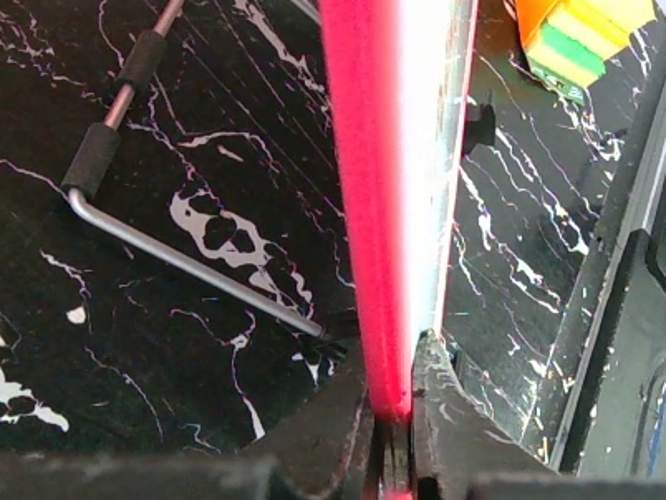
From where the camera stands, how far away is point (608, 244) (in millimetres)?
437

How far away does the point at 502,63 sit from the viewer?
0.420 metres

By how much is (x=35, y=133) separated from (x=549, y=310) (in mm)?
275

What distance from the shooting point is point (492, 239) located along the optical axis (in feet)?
1.167

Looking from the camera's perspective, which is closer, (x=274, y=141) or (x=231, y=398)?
(x=231, y=398)

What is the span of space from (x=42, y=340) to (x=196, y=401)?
0.053m

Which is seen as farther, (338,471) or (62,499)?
(338,471)

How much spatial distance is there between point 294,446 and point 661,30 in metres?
0.699

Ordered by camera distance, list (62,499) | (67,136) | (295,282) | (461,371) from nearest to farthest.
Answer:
(62,499)
(67,136)
(295,282)
(461,371)

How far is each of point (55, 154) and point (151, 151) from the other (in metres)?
0.034

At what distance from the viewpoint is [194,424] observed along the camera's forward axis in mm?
225

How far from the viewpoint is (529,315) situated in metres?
0.354

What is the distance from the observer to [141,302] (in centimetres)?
22.9

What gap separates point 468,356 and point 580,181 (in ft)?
0.621

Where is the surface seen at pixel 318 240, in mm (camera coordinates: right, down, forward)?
(-6, -4, 282)

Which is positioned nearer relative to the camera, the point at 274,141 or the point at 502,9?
the point at 274,141

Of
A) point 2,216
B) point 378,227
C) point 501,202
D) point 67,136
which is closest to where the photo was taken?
point 378,227

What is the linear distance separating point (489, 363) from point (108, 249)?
19.1 cm

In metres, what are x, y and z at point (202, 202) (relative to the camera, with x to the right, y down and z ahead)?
(-0.049, -0.018, 0.255)

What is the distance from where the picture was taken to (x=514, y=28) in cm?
44.3

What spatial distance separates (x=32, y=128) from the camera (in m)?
0.227

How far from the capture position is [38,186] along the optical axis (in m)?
0.222

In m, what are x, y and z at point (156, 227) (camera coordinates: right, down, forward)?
(-0.063, -0.008, 0.241)
